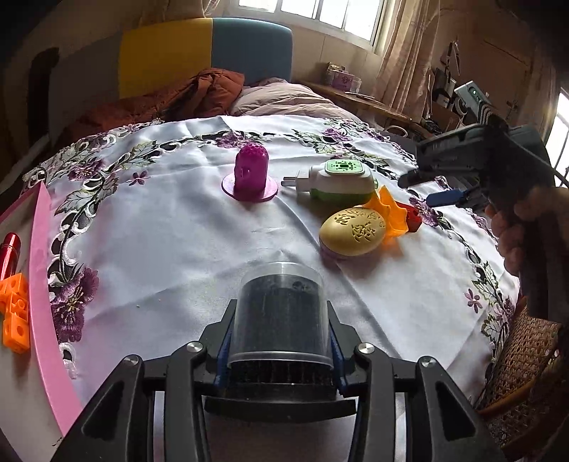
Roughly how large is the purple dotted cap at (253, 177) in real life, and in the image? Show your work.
Real size ≈ 5.0 cm
Edge pixels: (241, 200), (268, 153)
Size in pixels = √((268 - 241)² + (200 - 153)²) = 54 px
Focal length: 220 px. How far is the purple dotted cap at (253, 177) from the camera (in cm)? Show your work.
Distance = focal length · real size / size in pixels = 220 · 5.0 / 54 = 20.4 cm
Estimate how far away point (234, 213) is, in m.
0.179
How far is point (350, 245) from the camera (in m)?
0.152
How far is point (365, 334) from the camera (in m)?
0.122
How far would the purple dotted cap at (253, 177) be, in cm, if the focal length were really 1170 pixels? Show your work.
Distance = focal length · real size / size in pixels = 1170 · 5.0 / 54 = 108.3 cm
